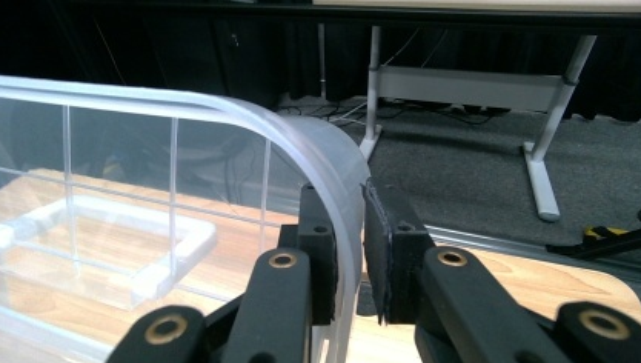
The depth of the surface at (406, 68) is 150.8 centimeters.
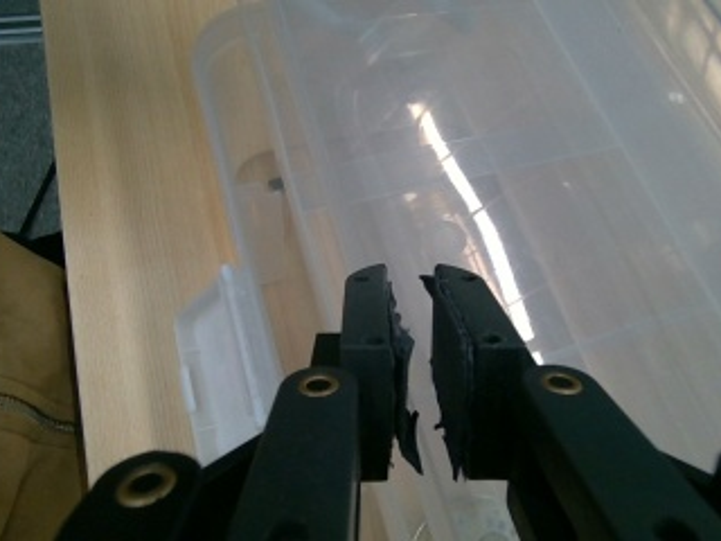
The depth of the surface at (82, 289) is 27.7 centimeters.
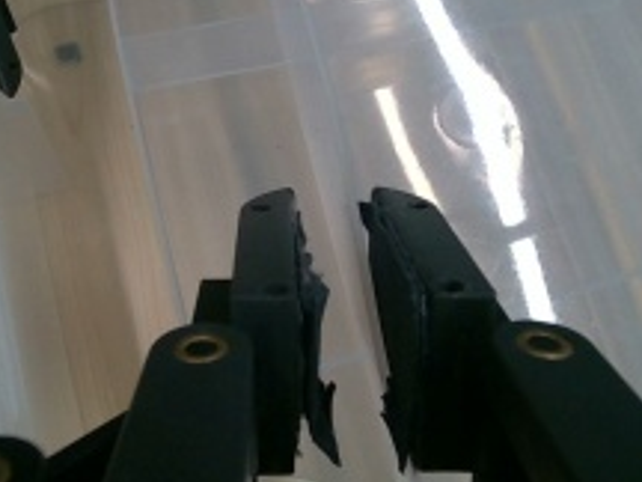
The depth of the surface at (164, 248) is 28.0 centimeters.
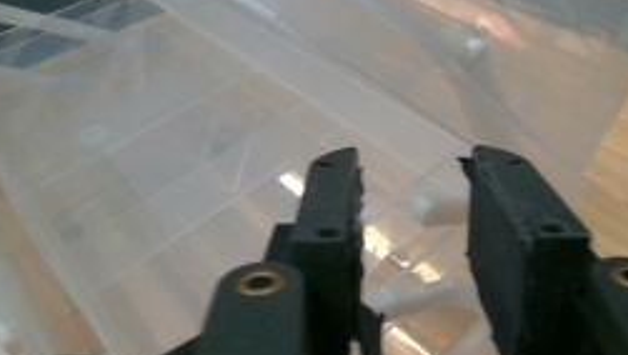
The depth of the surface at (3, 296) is 24.2 centimeters.
